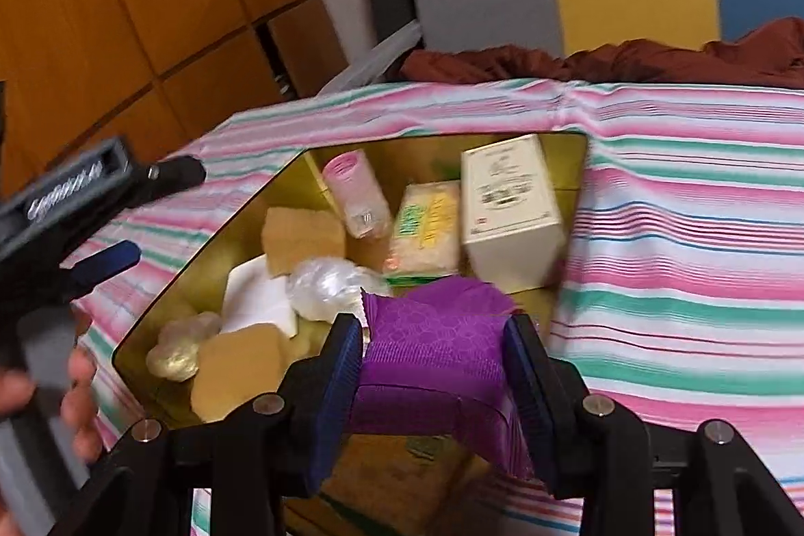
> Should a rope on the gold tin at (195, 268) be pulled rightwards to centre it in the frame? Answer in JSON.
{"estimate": "yes"}
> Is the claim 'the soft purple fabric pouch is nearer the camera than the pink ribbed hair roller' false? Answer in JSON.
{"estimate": "no"}
